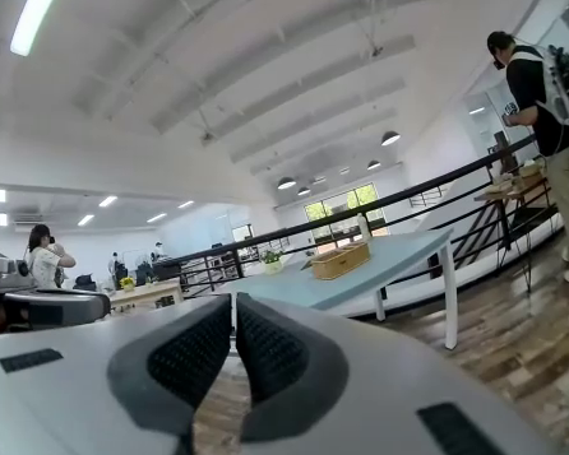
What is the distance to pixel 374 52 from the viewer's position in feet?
6.86

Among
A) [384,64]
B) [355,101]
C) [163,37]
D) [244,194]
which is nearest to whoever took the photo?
[163,37]

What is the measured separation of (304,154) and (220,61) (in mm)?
4712

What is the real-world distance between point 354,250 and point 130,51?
3013mm

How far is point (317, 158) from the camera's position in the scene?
680.0 cm

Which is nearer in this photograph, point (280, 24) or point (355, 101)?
point (280, 24)

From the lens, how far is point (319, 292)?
794 mm

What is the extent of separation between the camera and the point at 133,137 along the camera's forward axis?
7.894ft

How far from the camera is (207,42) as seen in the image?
173.4cm

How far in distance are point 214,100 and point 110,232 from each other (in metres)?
4.83

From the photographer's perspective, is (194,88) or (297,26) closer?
(297,26)

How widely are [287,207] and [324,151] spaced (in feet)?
7.91

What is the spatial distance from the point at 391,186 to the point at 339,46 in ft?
16.40

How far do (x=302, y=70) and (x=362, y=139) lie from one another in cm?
401.7

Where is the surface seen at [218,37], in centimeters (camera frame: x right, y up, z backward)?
(-73.3, 253.6, -173.8)

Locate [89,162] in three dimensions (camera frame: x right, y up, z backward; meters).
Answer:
(-2.619, 0.833, -1.681)

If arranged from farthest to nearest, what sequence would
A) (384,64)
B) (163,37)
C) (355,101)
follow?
(355,101) > (384,64) > (163,37)

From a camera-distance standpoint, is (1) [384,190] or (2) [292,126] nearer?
(2) [292,126]

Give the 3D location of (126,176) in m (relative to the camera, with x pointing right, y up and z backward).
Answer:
(-2.400, 0.744, -2.254)

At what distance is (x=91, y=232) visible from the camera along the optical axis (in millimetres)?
3770

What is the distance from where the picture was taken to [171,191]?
3135 mm

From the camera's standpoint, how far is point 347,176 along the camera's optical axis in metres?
6.75

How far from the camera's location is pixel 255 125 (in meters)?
4.47
